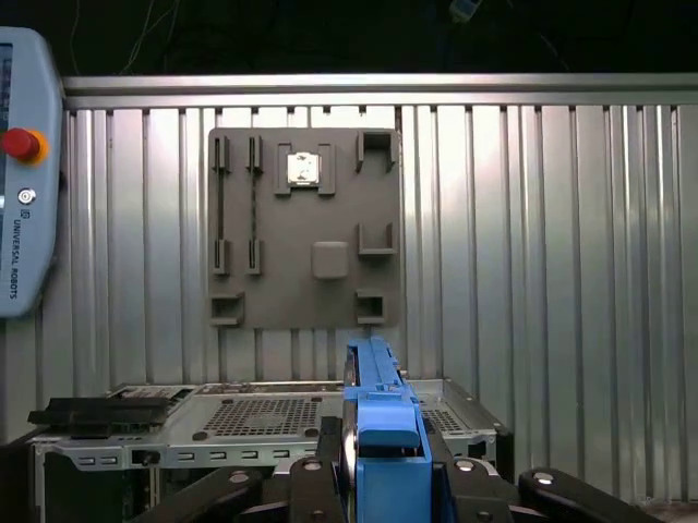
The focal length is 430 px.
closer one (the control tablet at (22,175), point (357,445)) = point (357,445)
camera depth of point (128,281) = 46.6 cm
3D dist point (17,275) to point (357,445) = 45.9 cm
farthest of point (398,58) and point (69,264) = point (398,58)
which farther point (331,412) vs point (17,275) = point (17,275)
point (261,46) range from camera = 128.0 cm
